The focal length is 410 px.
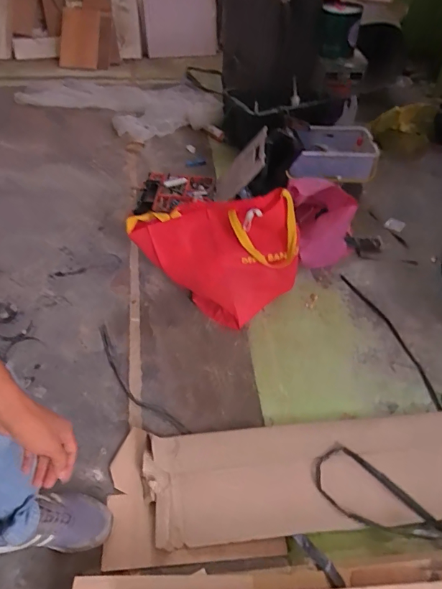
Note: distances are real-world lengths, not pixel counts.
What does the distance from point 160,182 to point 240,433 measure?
1164 millimetres

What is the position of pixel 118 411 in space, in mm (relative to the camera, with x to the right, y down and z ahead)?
(-272, 309, 1068)

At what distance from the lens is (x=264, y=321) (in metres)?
1.304

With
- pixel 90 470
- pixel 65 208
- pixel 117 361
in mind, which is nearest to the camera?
pixel 90 470

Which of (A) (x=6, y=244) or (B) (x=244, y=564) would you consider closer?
(B) (x=244, y=564)

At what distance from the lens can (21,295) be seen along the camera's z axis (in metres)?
1.351

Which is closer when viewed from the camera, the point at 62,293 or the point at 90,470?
the point at 90,470

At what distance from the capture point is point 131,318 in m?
1.278

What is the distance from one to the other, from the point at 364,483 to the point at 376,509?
0.191 feet

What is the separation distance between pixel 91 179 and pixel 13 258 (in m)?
0.659

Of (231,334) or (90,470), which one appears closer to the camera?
(90,470)

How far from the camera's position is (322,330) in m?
1.304

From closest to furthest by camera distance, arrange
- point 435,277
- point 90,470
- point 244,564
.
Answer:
point 244,564 → point 90,470 → point 435,277

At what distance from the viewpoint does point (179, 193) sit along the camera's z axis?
5.587 feet

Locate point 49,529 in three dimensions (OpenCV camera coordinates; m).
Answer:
(-0.340, 0.467, 0.801)

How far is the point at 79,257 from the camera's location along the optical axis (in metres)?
1.467

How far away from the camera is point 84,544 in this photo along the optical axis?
82.0cm

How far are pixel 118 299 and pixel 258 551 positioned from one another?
82.1cm

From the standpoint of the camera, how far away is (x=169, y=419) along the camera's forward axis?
1.048 meters

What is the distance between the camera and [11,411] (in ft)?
1.641

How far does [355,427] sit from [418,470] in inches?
6.52

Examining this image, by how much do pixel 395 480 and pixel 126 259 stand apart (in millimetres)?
1083

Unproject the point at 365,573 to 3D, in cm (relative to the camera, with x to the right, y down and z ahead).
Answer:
(27.7, 53.6, 78.1)
